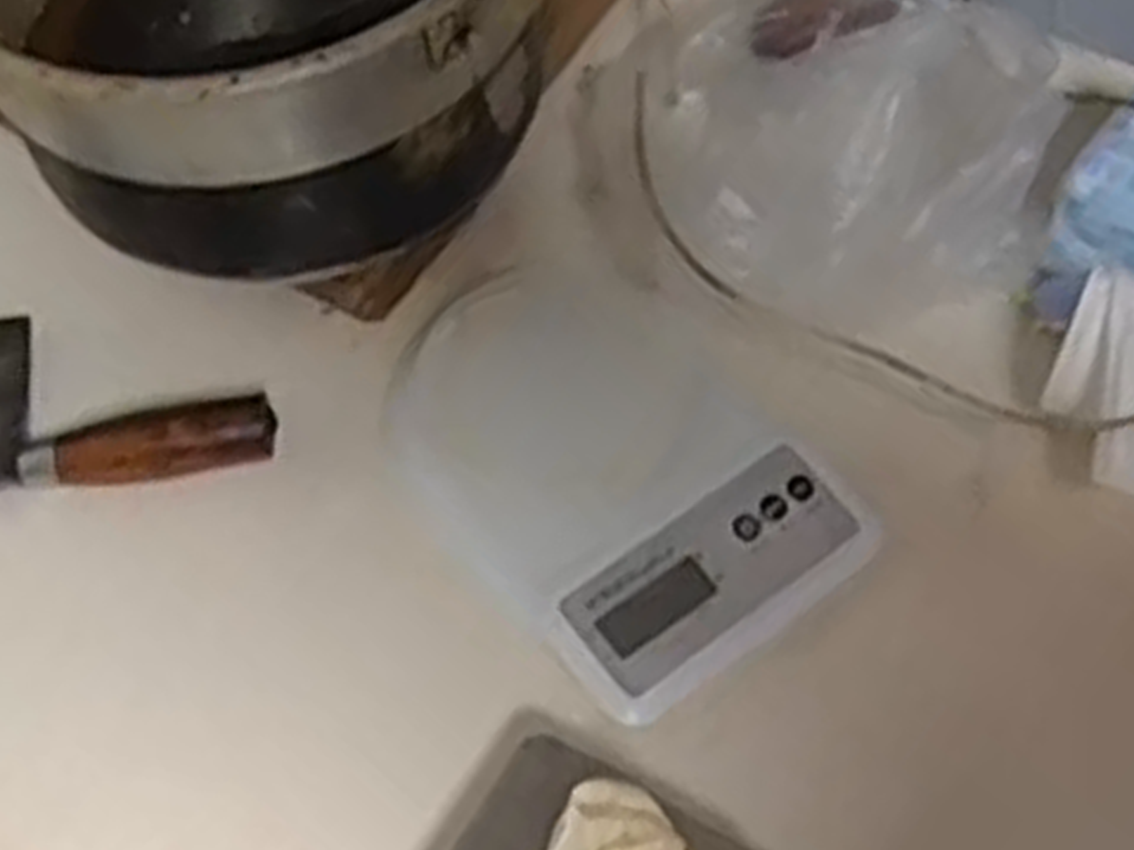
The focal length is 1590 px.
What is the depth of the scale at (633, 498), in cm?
67.9
